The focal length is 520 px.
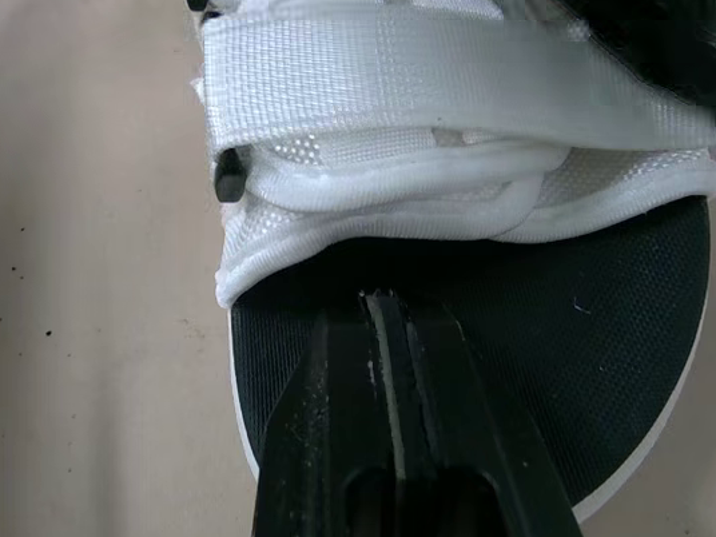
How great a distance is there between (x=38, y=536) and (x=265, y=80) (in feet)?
0.302

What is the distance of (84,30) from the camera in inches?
6.33

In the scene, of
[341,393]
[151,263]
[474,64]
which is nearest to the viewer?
[341,393]

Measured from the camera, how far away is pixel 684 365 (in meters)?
0.089

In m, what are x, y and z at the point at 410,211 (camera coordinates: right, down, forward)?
(0.009, -0.009, 0.085)

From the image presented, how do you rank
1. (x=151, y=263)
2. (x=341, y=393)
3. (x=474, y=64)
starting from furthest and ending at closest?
(x=151, y=263) > (x=474, y=64) > (x=341, y=393)

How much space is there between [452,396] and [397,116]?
41 millimetres

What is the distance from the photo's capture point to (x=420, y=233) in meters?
0.089

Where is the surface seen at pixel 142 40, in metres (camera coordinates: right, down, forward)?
(-0.065, -0.068, 0.152)

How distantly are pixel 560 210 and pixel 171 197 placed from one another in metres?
0.087

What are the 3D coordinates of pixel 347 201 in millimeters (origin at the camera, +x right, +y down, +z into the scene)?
(-1, -10, 80)

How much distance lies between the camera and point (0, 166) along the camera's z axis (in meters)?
0.141

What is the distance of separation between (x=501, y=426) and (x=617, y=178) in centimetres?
5.7

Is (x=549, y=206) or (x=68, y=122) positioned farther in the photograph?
(x=68, y=122)

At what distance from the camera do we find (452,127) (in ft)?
0.259

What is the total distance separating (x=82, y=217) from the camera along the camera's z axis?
0.128 m

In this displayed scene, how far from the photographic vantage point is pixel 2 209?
0.134m

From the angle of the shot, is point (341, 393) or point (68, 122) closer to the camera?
point (341, 393)

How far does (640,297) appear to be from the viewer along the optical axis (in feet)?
0.310

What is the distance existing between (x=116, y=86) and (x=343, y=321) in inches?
4.43

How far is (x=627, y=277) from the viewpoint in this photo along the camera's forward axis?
0.096 meters
